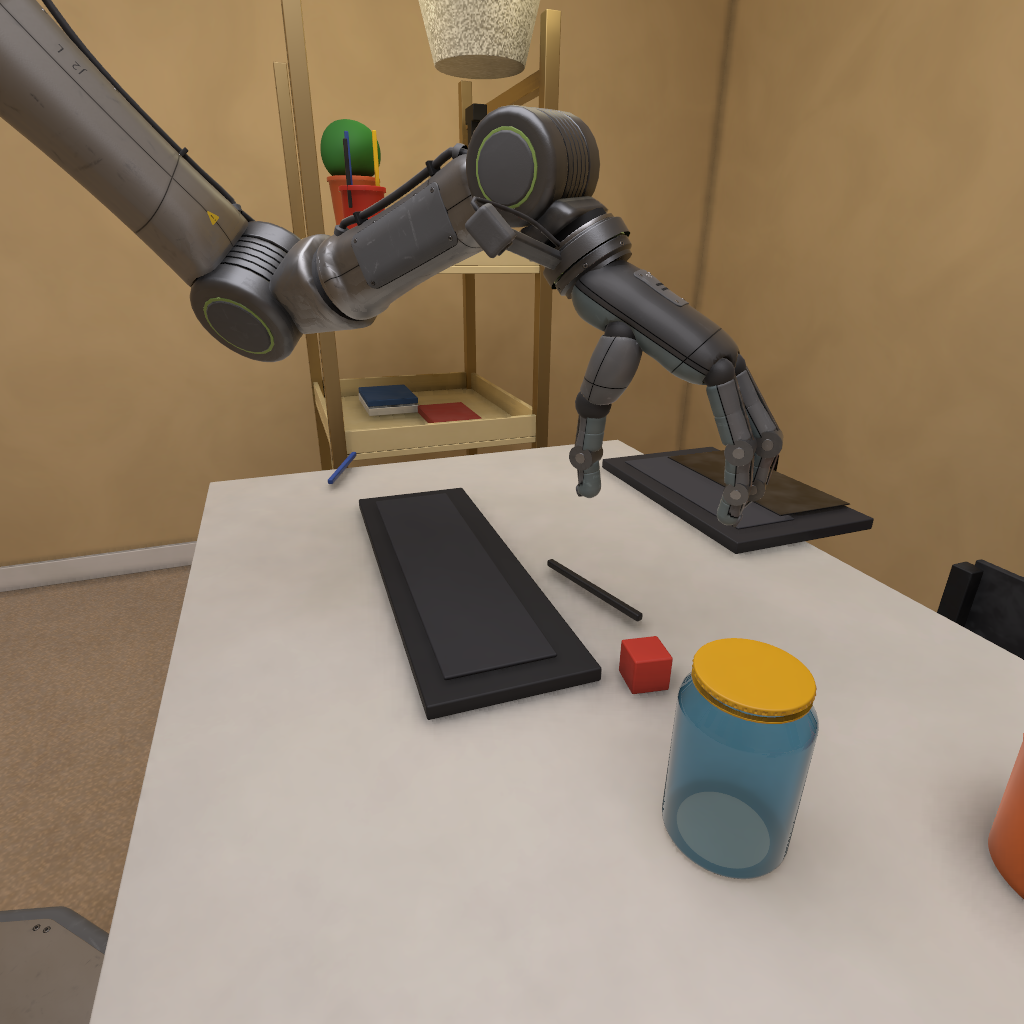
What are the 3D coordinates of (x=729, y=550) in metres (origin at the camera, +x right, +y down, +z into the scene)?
(0.266, 0.047, 0.753)

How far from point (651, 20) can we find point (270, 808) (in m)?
2.703

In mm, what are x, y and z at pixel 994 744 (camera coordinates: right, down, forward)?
(359, 173, 459)

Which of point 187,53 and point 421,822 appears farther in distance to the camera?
point 187,53

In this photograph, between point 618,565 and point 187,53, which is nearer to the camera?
point 618,565

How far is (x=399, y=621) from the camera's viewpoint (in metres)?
0.579

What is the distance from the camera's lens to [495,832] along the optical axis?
0.386m

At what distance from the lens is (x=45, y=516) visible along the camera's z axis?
2.090 metres

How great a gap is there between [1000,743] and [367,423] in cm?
135.3

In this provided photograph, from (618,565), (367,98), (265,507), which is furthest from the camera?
(367,98)

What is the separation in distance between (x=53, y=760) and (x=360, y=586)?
1276 millimetres

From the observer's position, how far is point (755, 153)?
2242mm

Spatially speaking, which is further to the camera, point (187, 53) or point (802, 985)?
point (187, 53)

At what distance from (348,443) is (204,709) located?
0.865 m

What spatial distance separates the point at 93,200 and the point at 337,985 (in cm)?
223.2

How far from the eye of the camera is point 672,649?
565mm

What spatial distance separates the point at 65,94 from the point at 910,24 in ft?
6.935

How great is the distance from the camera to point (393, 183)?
208.5 centimetres

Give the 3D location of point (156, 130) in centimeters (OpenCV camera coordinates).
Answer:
(-31.1, -33.4, 53.9)

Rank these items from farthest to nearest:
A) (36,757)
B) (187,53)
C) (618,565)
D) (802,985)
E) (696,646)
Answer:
(187,53), (36,757), (618,565), (696,646), (802,985)

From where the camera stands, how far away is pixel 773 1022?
29.2 cm

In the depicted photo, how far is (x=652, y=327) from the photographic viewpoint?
0.403 metres

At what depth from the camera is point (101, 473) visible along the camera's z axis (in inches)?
82.72
